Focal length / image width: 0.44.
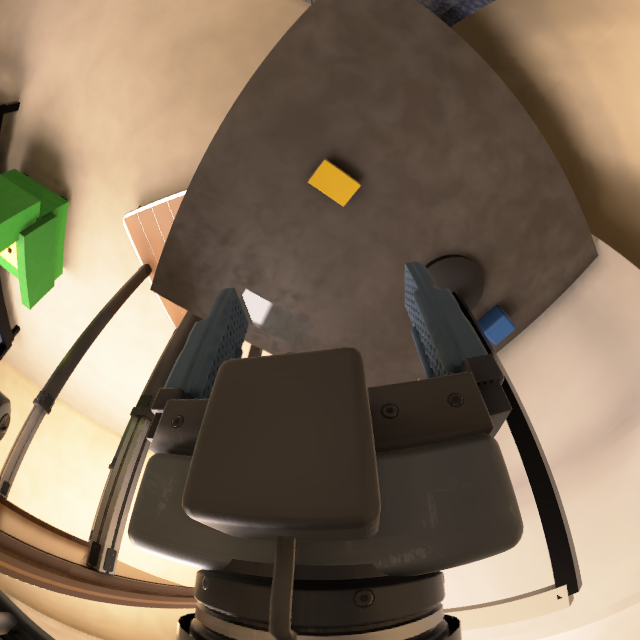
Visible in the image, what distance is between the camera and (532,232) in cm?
35.2

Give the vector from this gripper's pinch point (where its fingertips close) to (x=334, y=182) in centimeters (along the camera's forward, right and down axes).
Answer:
(15.5, 1.7, -15.3)

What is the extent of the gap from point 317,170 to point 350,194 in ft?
0.166

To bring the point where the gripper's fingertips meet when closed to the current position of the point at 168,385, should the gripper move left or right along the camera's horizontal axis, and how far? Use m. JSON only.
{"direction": "left", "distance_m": 0.061}

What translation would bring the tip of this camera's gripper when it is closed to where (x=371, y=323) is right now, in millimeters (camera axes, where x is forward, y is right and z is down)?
(315, 87, 20)

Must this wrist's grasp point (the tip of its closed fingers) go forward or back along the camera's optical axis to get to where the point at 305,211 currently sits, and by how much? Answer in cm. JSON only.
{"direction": "forward", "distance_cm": 19.7}

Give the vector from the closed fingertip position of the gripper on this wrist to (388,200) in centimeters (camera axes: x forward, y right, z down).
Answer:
(18.4, 9.0, -14.5)

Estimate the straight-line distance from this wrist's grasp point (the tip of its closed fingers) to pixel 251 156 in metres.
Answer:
0.258

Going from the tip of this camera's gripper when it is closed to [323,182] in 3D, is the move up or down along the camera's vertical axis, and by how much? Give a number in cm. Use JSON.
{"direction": "up", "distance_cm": 15.3}

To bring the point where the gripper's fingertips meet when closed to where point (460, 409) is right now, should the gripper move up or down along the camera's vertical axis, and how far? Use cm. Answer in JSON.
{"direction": "down", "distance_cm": 3.7}

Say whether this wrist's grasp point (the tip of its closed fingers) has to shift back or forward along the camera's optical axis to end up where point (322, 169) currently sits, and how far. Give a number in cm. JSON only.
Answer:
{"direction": "forward", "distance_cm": 14.5}

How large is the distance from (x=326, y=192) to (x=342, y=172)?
3.2 centimetres

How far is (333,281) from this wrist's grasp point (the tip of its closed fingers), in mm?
269

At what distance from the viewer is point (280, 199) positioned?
0.344m

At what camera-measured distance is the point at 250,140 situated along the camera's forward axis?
292 mm

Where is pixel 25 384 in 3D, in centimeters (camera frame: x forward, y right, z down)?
(213.4, -385.8, 84.5)

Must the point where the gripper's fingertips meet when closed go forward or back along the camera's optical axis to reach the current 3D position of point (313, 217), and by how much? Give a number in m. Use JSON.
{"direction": "forward", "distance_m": 0.202}

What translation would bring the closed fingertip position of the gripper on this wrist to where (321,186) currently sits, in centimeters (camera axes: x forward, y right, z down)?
(15.9, 0.1, -14.9)

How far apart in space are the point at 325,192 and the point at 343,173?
0.033 m

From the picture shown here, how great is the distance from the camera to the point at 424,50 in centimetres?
20.9
